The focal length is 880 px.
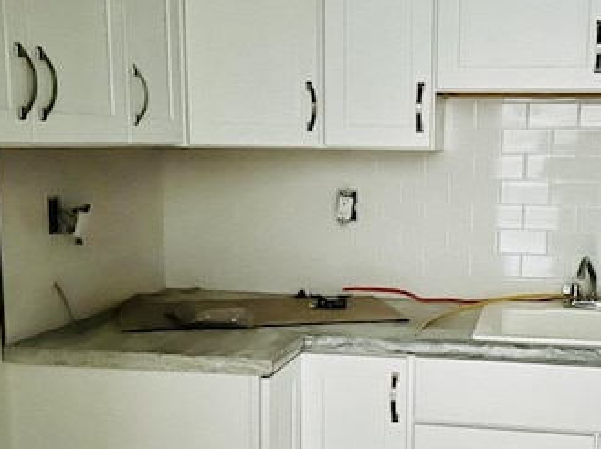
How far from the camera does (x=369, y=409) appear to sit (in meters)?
2.17

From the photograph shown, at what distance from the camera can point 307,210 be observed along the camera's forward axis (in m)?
2.80

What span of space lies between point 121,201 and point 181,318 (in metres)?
0.52

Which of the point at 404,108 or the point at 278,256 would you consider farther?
the point at 278,256

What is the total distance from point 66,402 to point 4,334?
212 mm

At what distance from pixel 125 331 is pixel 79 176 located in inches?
17.8

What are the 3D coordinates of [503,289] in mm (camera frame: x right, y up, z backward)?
(623, -198, -2645)

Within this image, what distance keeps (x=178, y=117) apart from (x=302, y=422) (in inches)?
34.1

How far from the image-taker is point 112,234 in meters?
2.61

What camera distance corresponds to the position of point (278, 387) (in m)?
2.02

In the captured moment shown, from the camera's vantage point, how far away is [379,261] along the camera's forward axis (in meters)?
2.75

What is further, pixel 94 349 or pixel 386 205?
pixel 386 205

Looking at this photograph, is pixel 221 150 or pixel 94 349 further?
pixel 221 150

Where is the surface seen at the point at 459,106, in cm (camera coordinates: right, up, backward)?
(48, 35, -264)

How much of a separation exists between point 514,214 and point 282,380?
38.8 inches

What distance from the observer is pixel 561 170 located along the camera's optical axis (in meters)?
2.57

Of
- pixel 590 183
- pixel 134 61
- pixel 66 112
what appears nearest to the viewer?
pixel 66 112

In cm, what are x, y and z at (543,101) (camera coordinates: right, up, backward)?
(72, 36, -257)

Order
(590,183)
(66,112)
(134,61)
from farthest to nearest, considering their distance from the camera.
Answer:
(590,183) → (134,61) → (66,112)

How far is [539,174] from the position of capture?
8.51ft

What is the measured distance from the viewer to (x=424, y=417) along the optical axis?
214cm

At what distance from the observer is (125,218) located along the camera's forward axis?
2684 mm

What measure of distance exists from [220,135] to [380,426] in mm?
899
